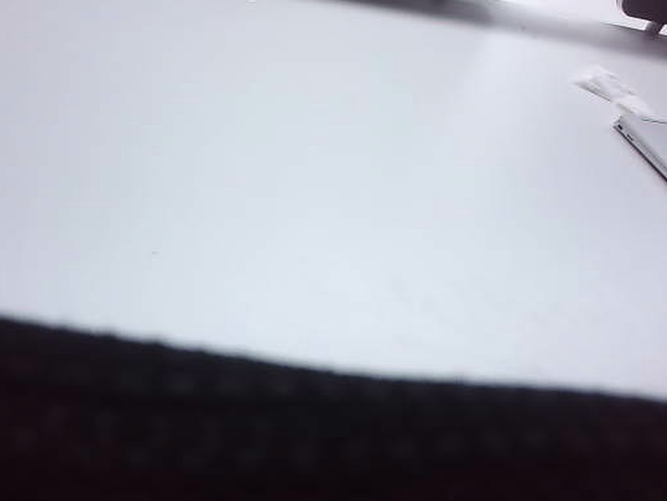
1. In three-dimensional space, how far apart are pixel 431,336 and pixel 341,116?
~26.5 cm
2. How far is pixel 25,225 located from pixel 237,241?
Looks like 13.0 cm.
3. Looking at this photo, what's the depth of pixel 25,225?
Maybe 35.9 cm.
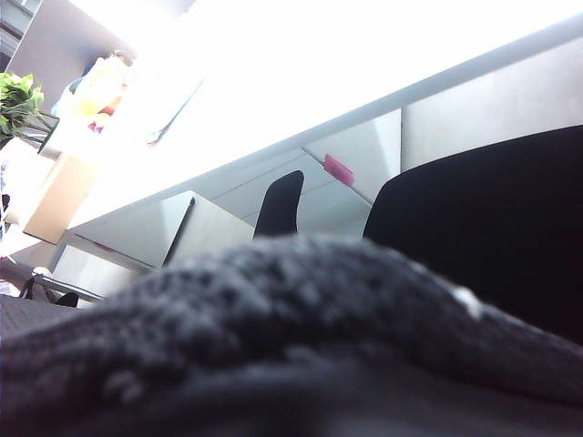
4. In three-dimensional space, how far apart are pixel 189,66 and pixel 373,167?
~64.5 cm
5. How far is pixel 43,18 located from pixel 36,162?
Looks like 60.2 cm.
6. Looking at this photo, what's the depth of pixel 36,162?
Maybe 145.2 cm.
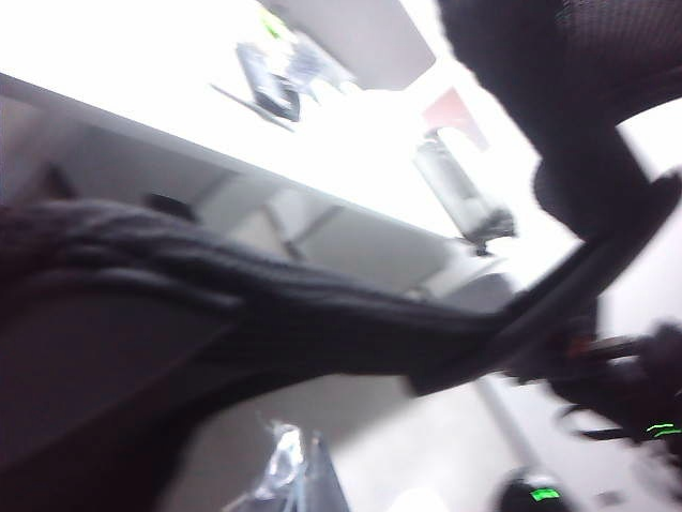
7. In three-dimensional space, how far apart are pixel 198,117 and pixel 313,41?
~79.4 cm
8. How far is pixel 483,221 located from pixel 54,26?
Looks like 117.5 cm.
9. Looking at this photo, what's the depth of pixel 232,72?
Maybe 96.2 cm.
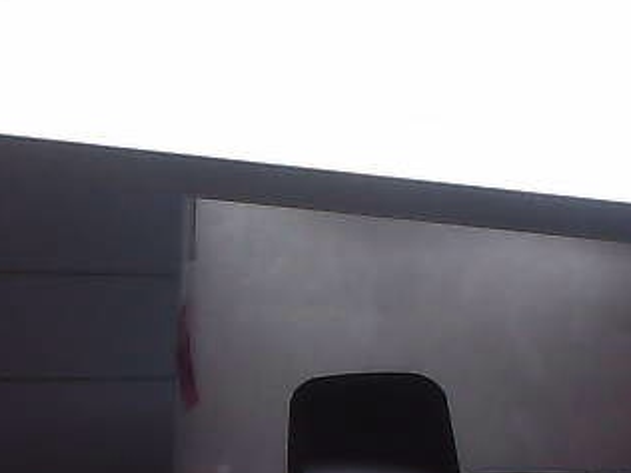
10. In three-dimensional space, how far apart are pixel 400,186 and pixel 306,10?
~22.4 cm
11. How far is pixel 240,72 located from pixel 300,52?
Looks like 5.1 cm.
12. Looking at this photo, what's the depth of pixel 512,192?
Maybe 46.5 cm.
